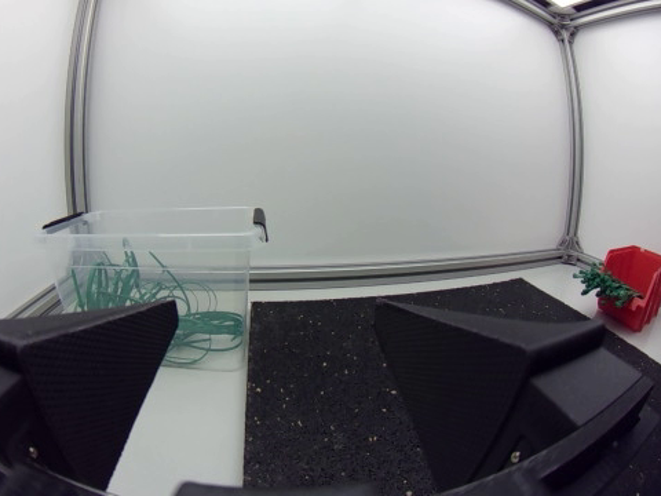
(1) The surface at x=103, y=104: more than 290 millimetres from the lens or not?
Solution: yes
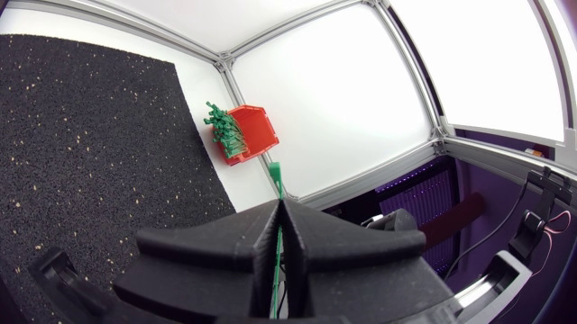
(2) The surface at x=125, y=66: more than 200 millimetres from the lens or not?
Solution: yes
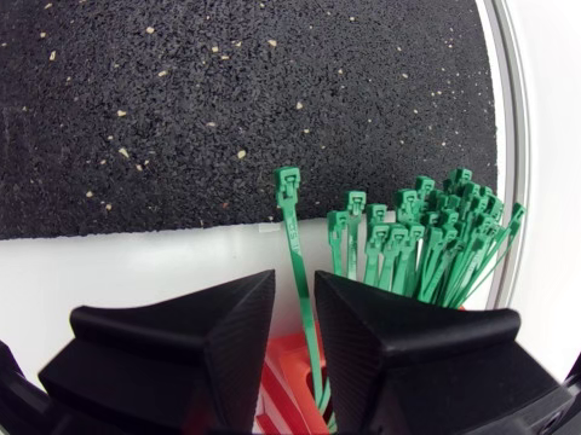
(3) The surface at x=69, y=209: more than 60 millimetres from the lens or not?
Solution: yes
